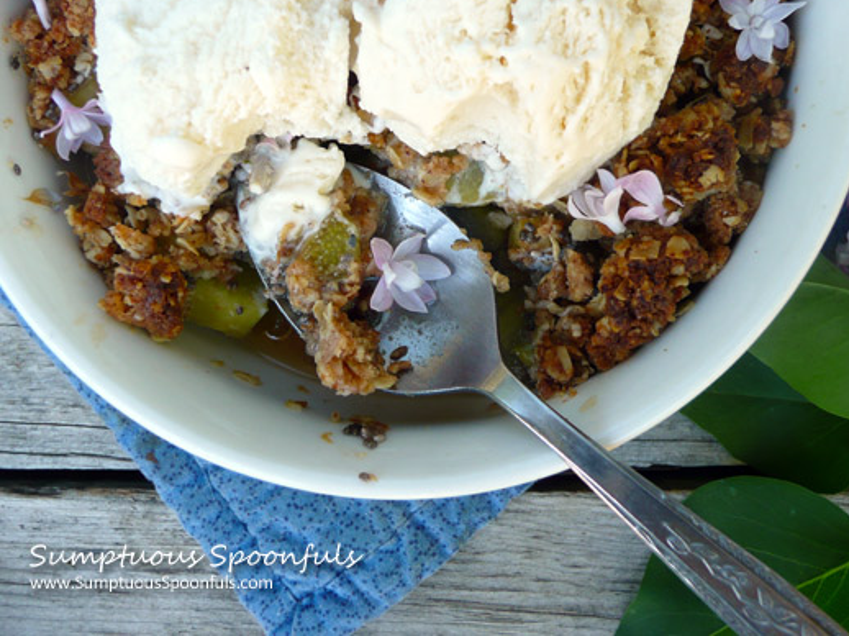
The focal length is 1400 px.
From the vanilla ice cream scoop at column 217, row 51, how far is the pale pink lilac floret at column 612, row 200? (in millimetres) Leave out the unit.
77

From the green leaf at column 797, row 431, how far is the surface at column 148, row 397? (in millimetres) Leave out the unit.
143

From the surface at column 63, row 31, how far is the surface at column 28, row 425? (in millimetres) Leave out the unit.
105

